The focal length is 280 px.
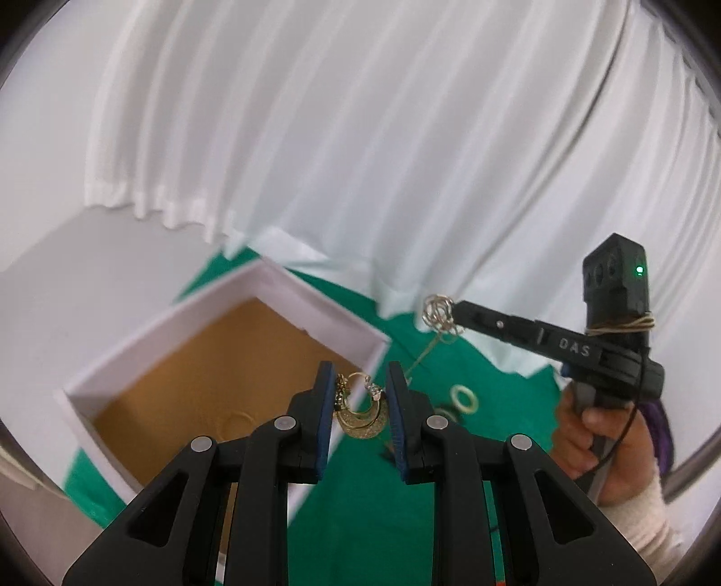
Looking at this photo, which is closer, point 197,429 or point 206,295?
point 197,429

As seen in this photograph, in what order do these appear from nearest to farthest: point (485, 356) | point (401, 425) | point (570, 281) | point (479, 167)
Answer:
point (401, 425) < point (479, 167) < point (570, 281) < point (485, 356)

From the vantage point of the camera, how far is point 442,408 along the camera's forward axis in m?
0.570

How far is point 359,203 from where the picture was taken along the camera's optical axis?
642 millimetres

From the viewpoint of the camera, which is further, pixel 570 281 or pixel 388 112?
pixel 570 281

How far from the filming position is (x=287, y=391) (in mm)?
459

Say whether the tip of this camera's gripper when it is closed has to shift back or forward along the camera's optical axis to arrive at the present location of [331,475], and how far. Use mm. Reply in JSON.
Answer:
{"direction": "forward", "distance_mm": 239}

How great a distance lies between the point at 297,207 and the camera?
0.663 m

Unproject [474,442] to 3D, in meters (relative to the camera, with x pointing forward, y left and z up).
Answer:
(0.071, -0.035, -0.043)

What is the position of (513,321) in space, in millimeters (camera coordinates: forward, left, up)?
(163, -102, -15)

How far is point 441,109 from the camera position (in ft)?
1.588

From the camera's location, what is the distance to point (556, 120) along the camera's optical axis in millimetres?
420

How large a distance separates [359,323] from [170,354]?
0.357 metres

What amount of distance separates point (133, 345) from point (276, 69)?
61.2 centimetres

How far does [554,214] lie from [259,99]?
0.775 meters

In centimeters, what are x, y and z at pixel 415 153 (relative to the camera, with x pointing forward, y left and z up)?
(56.3, -13.0, 32.8)

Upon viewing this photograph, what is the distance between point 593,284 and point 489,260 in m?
0.516

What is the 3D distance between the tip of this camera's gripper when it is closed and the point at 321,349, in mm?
452

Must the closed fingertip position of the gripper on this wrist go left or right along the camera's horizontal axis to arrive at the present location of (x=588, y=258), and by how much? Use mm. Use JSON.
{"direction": "right", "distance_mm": 213}

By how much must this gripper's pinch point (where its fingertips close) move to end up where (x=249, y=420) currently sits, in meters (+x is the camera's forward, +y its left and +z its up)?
(0.254, 0.171, -0.158)

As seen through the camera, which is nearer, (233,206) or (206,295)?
(206,295)

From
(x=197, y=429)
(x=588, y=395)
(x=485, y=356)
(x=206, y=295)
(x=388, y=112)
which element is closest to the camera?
(x=588, y=395)

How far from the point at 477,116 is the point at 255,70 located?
497 mm

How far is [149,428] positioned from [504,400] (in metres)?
0.821

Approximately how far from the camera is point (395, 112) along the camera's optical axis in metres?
0.505

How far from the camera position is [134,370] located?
318 millimetres

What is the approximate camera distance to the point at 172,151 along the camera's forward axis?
53.9cm
